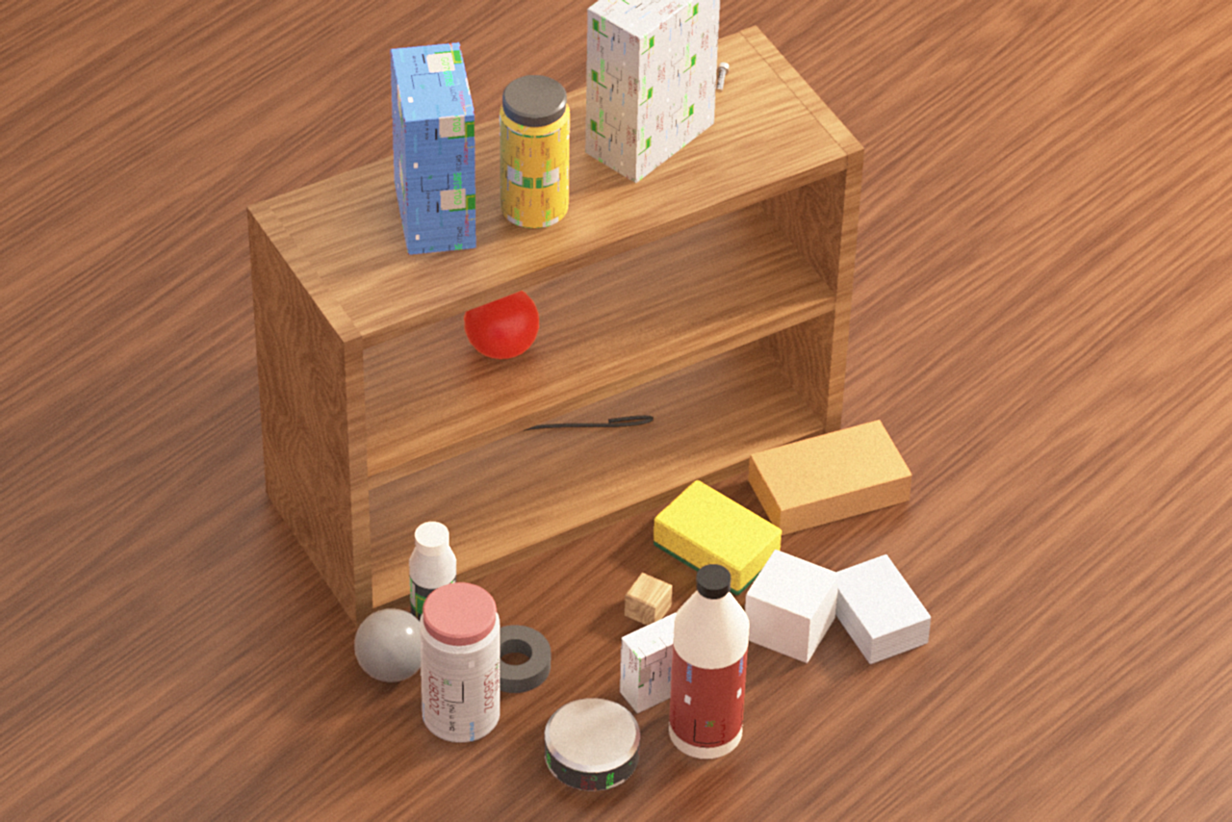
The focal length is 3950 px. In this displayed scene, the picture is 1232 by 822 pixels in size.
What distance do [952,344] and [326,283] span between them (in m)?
0.764

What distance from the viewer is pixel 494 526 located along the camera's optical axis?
371.4 cm

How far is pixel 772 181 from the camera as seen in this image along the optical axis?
3530mm

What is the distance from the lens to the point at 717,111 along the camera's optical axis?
3.594 metres

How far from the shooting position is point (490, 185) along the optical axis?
3.520 m

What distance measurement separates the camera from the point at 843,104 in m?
4.164

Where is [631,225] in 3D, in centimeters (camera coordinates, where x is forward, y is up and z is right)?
(348.7, 16.4, 1.4)

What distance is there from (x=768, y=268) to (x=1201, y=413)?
0.475 m

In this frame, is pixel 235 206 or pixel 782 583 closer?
pixel 782 583

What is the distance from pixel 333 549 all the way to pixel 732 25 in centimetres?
91.2

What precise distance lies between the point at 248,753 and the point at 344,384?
1.194ft

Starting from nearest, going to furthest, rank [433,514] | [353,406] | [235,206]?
[353,406] < [433,514] < [235,206]

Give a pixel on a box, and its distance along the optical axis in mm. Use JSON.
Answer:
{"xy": [433, 148], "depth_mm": 3370}

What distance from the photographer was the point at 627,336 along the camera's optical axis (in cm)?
364.2

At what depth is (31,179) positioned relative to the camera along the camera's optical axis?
4.061 m

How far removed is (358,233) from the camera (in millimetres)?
3474

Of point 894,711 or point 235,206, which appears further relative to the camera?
point 235,206

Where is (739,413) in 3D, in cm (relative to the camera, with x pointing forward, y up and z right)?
(382.3, -0.2, 12.0)
